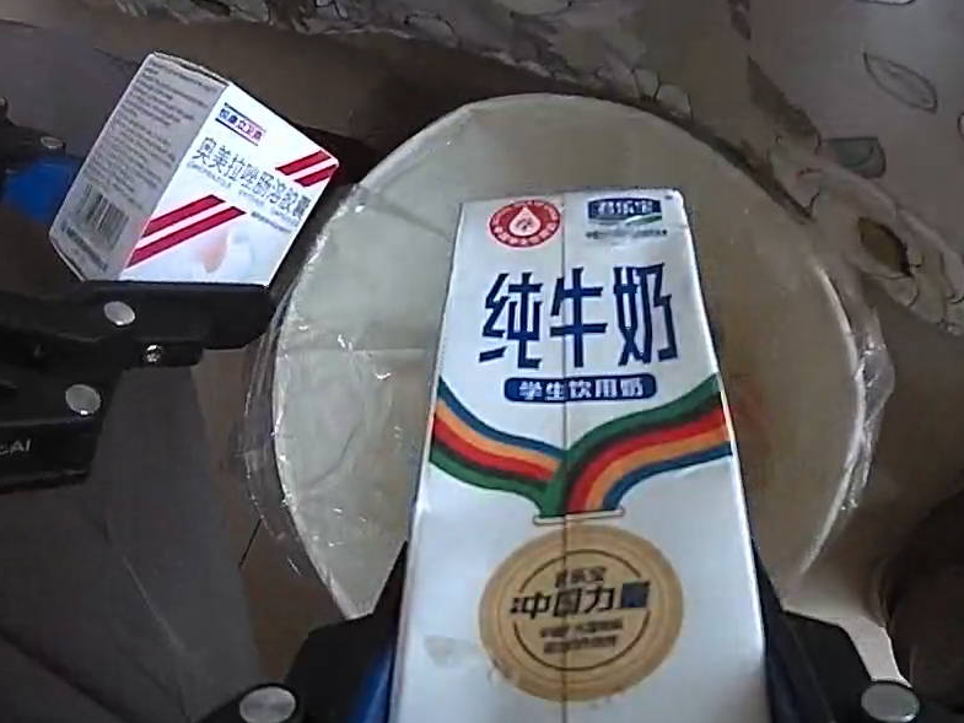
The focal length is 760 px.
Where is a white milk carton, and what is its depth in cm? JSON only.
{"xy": [580, 676], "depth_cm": 8.9}
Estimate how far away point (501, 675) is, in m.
0.09
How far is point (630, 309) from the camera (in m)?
0.13
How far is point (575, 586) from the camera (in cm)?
9.8
